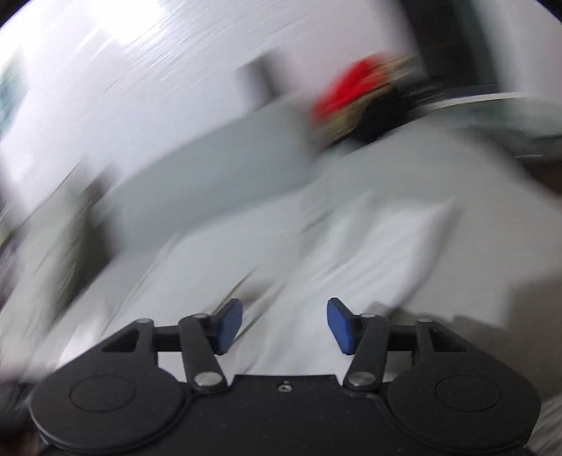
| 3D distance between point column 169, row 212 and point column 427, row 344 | 83 centimeters. |
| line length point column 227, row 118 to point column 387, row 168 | 59 centimeters. |
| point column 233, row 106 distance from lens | 74 centimeters. |
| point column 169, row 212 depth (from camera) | 77 centimeters. |
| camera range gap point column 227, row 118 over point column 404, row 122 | 30 centimeters. |
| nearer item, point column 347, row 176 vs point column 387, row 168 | Point column 387, row 168. |
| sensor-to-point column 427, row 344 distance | 7 centimeters. |
